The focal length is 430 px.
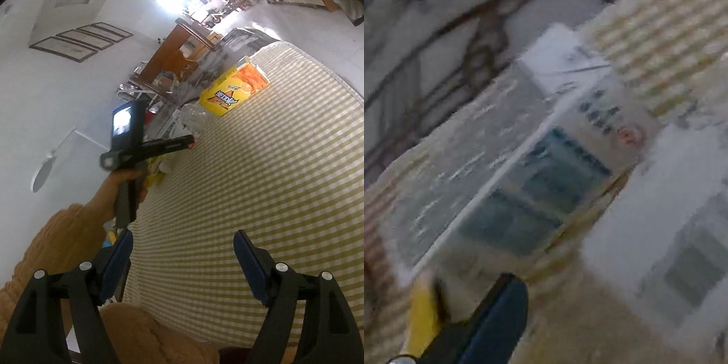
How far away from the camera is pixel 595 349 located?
0.481ft

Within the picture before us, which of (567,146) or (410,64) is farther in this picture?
(410,64)

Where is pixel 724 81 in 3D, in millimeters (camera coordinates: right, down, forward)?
(40, -23, 89)

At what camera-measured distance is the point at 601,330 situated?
14.8 centimetres

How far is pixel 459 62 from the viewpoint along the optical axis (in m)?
0.268

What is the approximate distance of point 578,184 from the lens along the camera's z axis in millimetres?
151

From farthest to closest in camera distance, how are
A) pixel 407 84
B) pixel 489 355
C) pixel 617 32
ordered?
pixel 407 84, pixel 617 32, pixel 489 355

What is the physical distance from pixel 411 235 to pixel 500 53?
5.28 inches

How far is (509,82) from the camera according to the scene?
0.143m

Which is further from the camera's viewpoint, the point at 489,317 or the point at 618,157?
the point at 618,157

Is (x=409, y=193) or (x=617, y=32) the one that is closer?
(x=409, y=193)

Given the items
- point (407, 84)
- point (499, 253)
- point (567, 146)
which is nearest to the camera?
point (567, 146)

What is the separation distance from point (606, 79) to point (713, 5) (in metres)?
0.086

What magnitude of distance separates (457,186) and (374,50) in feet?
0.949

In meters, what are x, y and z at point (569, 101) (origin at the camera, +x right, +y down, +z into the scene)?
(0.007, -0.024, 0.125)

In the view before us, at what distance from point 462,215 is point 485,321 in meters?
0.047

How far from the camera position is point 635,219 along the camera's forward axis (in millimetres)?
93

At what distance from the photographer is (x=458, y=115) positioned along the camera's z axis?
9.58 inches

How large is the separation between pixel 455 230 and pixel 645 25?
12.5 cm

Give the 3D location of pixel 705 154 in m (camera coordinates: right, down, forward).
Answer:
(0.033, -0.006, 0.084)

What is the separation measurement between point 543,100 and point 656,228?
0.197ft

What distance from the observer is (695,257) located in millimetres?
82

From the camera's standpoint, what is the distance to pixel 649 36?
0.182m
